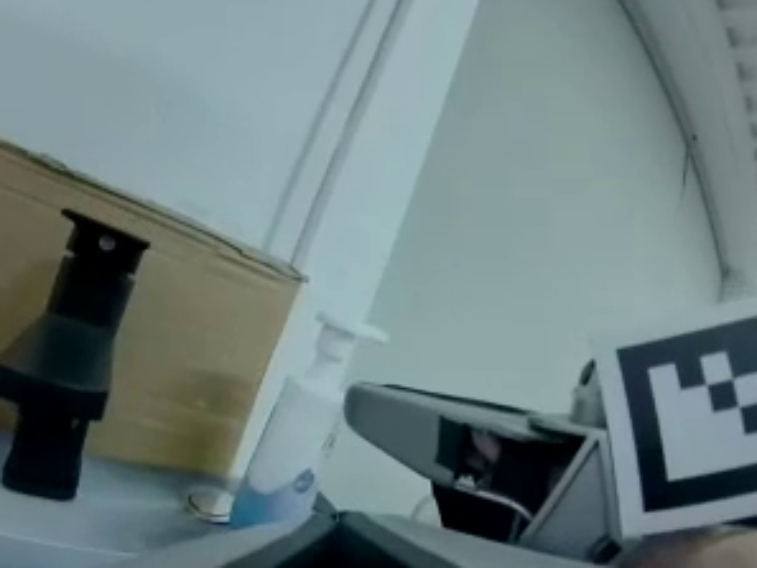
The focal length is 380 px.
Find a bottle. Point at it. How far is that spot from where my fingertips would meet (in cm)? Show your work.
Where the fingertips would meet: at (371, 505), depth ≈ 11.0 cm
Bottle: at (284, 469), depth ≈ 23.8 cm
Ahead = object depth − fingertip depth = 23.8 − 11.0 = 12.8 cm
Right of the fingertips ≈ -4.7 cm
Down from the fingertips ≈ 3.8 cm
Straight-line distance = √(ahead² + right² + down²) = √(12.8² + (-4.7)² + 3.8²) = 14.2 cm
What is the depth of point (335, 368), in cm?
25.5
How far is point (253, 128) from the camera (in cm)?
33.3
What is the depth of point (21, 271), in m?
0.227
